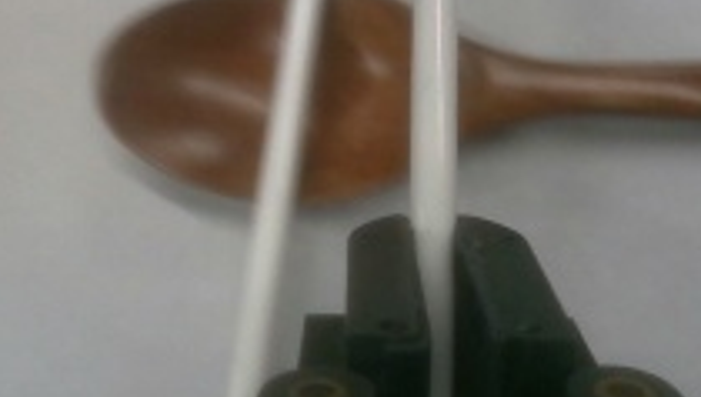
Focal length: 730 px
closer: point <228, 171> or point <428, 351> ... point <428, 351>
depth at point <665, 105> ... 0.122 meters
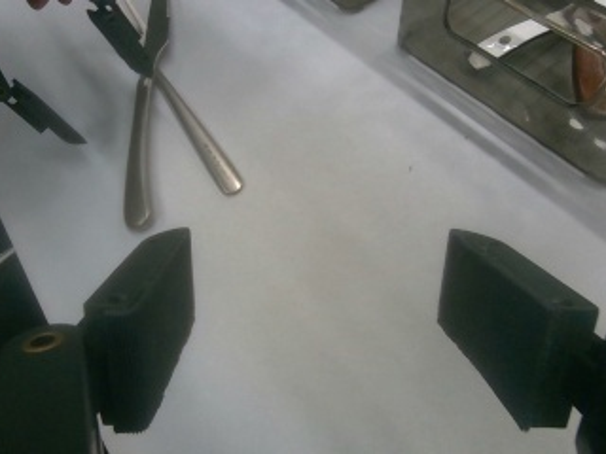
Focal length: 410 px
closer: point <341, 415> or point <116, 367> ... point <116, 367>
depth at point <402, 152> ... 0.232 meters
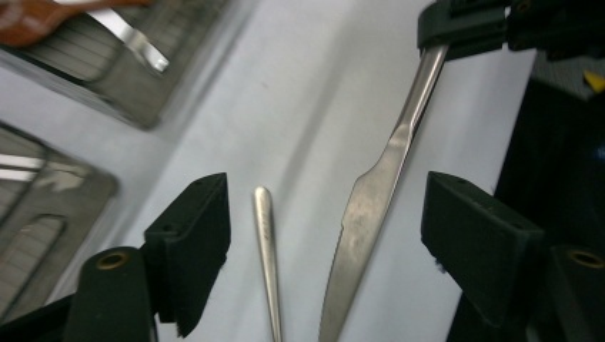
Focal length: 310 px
closer: point <87, 247> or point <475, 136> ... point <87, 247>
depth at point <199, 231> ... 0.076 meters
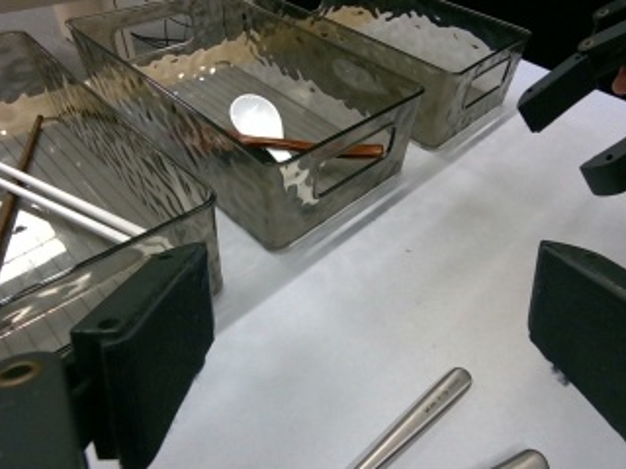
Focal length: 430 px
closer: point <272, 159> or point <501, 260> ... point <501, 260>
depth at point <621, 151> ... 0.171 meters
